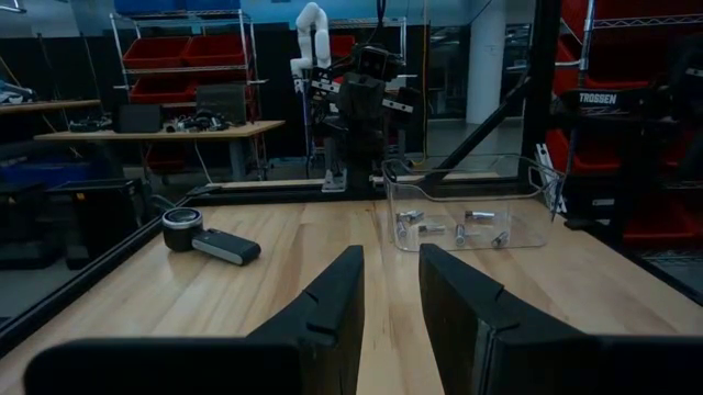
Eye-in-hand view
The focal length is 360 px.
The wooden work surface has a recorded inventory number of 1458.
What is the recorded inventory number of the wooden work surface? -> 1458
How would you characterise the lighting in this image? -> Rather dim, with a cool tint.
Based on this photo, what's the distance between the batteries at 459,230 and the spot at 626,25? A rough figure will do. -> 53 inches
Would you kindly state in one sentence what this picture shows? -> The picture shows a robot gripper's view of a wooden tabletop with a few objects on it, set in a workshop or laboratory.
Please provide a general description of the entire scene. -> A light wooden work surface holds a clear container with several small metallic cylindrical objects inside, and a dark device with a round silver-rimmed part lies to its left. Black gripper fingers extend into the foreground. Behind the surface are robotic equipment, another table and shelving with red bins.
